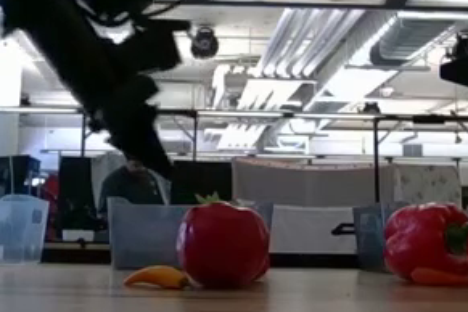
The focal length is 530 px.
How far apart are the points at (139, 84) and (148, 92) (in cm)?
1.0
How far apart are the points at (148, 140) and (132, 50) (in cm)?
8.7
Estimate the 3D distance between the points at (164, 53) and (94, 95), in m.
0.08
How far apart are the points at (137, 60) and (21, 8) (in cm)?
11.3
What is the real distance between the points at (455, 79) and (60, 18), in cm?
36.0
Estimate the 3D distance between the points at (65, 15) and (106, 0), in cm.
4.5
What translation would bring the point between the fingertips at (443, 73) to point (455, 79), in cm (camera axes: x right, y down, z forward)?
0.5, 0.8, -1.2
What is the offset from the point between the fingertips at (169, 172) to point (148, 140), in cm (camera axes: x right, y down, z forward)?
-2.0, -3.1, -2.1
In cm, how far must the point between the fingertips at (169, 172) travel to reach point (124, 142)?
6.0
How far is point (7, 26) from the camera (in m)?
0.47
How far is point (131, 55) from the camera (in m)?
0.49
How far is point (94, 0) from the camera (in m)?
0.50
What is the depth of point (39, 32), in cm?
48.0
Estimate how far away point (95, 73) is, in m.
0.49
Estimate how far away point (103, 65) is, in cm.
48.8
